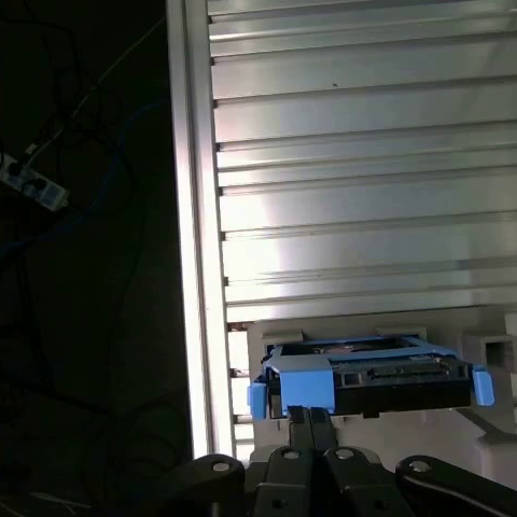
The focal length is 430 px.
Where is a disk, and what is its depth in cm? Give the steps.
Pixel: (388, 377)
Edge pixels: (253, 379), (488, 373)
Size in pixels = √((488 - 253)² + (379 - 373)²) = 235 px
Physical size ≈ 11.4 cm
Depth = focal length · physical size / size in pixels = 430 · 11.4 / 235 = 20.9 cm
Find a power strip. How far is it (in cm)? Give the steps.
Pixel: (32, 183)
Edge pixels: (23, 195), (36, 172)
Size in pixels = √((36 - 23)² + (195 - 172)²) = 26 px
Physical size ≈ 7.6 cm
Depth = focal length · physical size / size in pixels = 430 · 7.6 / 26 = 125.7 cm
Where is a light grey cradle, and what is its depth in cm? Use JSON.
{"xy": [498, 350], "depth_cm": 33.2}
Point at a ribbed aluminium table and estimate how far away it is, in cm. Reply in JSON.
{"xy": [388, 162], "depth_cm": 37.0}
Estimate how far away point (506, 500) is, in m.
0.09
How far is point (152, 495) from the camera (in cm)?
9.5
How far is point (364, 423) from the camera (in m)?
0.35
